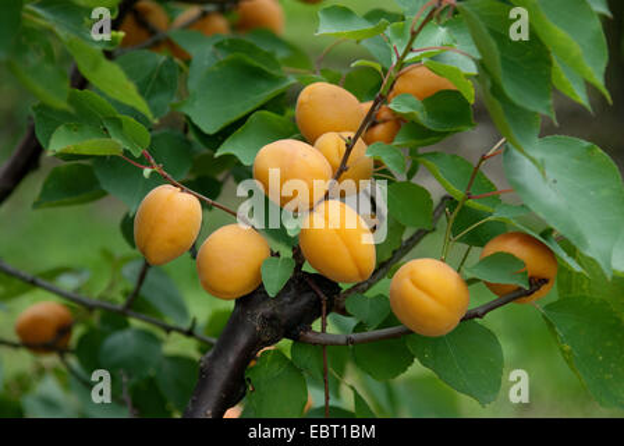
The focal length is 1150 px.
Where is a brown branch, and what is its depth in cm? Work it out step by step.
Location: (403, 329)
Edges: (297, 340), (545, 282)
Span in the image = sqrt((545 - 297)^2 + (340 - 282)^2) = 255 px
Physical span ≈ 15.4 cm
Distance from the camera = focal length * physical span / span in the image = 1150 * 15.4 / 255 = 69.5 cm
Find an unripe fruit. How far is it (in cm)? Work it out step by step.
Location: (428, 297)
Edges: (396, 273), (460, 319)
Span in the image = sqrt((460 - 396)^2 + (319 - 273)^2) = 79 px
Physical span ≈ 4.4 cm
Distance from the camera = focal length * physical span / span in the image = 1150 * 4.4 / 79 = 64.1 cm
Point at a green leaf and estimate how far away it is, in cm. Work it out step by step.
Location: (231, 92)
Edges: (187, 113), (283, 75)
Span in the image = sqrt((283 - 187)^2 + (113 - 75)^2) = 103 px
Physical span ≈ 6.8 cm
Distance from the camera = focal length * physical span / span in the image = 1150 * 6.8 / 103 = 75.9 cm
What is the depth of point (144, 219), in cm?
66.8
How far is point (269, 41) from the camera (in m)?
0.99
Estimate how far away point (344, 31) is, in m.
0.67
